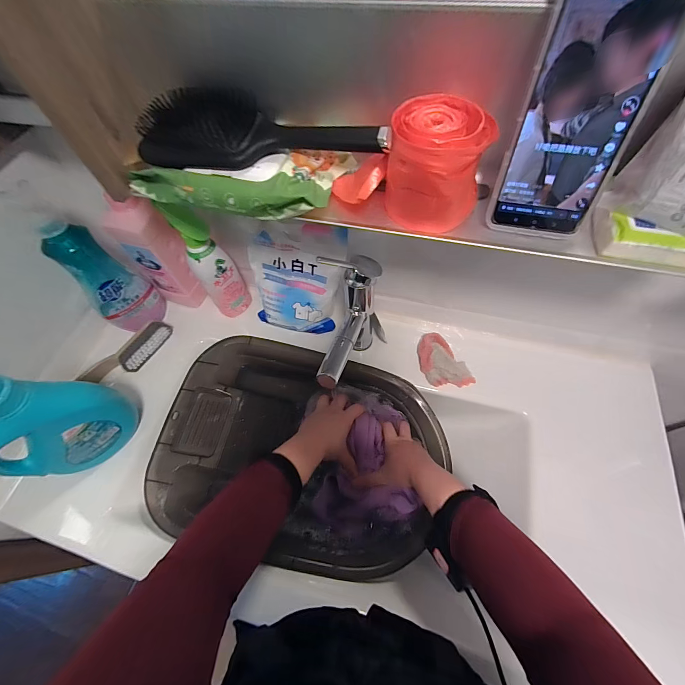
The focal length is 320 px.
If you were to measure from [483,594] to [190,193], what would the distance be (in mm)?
485

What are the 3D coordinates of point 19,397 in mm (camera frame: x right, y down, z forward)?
(-375, 63, 368)

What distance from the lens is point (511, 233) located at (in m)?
0.292

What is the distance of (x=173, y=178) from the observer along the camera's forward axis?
1.023 feet

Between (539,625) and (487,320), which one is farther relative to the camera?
(487,320)

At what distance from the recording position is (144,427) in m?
0.563

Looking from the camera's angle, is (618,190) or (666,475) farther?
(666,475)

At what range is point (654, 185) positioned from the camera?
0.243 m

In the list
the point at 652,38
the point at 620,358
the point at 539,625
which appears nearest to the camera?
the point at 652,38

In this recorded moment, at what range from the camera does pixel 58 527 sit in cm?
55.6

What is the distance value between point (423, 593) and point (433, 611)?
25 millimetres

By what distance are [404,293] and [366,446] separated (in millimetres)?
325

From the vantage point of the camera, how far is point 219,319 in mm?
642

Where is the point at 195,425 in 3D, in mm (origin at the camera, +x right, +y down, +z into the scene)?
(-250, 142, 539)

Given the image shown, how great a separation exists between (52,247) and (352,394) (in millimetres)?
515

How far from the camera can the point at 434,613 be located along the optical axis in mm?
469

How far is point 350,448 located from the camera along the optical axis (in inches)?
20.25

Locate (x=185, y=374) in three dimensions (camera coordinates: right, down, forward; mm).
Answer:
(-287, 58, 578)

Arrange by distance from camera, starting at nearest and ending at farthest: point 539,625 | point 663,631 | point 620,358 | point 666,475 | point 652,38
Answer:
point 652,38 → point 539,625 → point 663,631 → point 666,475 → point 620,358

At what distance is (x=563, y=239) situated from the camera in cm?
28.5

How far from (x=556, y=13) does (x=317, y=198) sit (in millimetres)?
202

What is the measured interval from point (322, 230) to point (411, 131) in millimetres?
240

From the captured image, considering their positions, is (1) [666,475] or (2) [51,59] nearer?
(2) [51,59]
